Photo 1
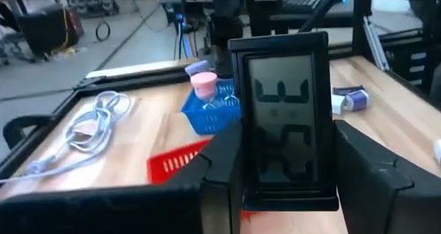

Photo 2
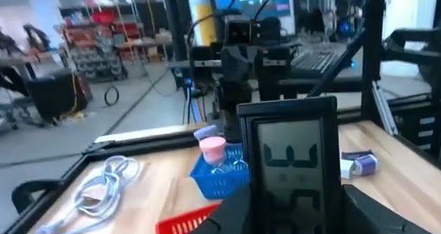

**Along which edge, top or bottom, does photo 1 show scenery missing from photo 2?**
Bottom

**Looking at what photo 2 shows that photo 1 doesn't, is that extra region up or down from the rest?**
Up

